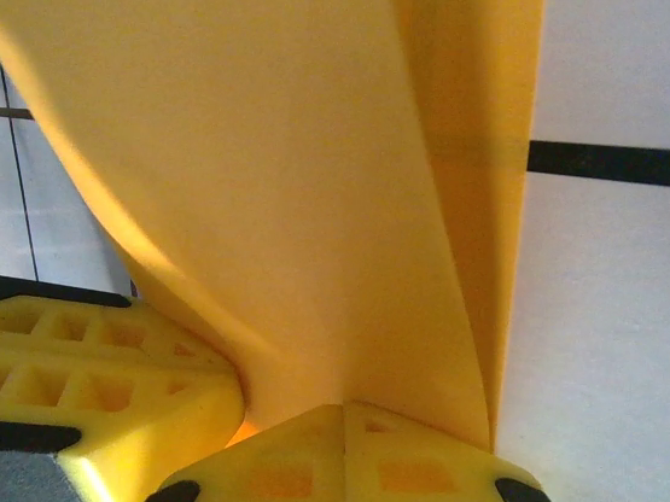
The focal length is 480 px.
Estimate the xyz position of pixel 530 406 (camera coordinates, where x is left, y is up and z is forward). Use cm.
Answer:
(-2.8, -2.2, 6.8)

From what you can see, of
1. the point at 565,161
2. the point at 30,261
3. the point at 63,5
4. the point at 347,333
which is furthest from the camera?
the point at 30,261

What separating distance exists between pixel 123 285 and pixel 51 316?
4.3 centimetres

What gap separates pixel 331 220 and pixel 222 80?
3.5cm

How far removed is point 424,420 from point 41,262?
0.196 m

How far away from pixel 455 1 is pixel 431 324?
0.150 feet

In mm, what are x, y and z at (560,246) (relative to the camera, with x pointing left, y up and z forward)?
(-29, 1, 61)

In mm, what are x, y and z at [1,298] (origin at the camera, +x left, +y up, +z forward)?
(81, -12, 114)

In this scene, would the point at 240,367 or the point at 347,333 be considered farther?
the point at 240,367

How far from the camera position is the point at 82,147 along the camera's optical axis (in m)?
0.126

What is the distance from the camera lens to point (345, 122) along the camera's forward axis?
74 millimetres

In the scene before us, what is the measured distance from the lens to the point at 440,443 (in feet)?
0.237

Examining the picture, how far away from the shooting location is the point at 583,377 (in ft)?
0.205

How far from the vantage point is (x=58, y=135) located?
0.130m

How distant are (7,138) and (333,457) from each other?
214 mm

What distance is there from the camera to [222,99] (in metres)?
0.091

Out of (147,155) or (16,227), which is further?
(16,227)

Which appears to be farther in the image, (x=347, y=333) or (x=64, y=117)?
(x=64, y=117)

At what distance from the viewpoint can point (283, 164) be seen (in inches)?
3.36

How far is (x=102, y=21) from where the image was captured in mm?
104

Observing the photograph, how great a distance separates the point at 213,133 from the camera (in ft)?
0.315

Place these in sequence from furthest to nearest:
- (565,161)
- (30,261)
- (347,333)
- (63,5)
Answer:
1. (30,261)
2. (63,5)
3. (347,333)
4. (565,161)
